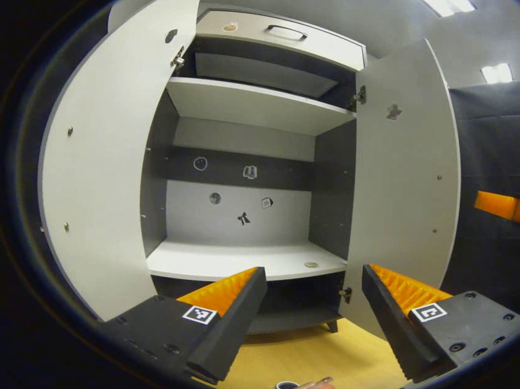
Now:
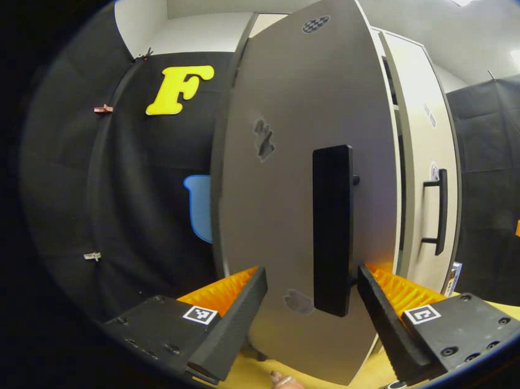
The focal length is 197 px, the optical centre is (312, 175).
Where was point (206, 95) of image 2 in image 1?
hidden
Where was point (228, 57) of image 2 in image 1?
hidden
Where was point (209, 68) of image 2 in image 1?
hidden
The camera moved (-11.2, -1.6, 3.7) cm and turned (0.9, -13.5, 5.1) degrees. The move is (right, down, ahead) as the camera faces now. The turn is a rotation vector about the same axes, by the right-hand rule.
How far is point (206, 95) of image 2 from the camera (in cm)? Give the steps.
Match in image 1: hidden, so can't triangulate
Depth ~ 72.2 cm
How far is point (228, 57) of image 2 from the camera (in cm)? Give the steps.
Match in image 1: hidden, so can't triangulate
Depth ~ 76.7 cm
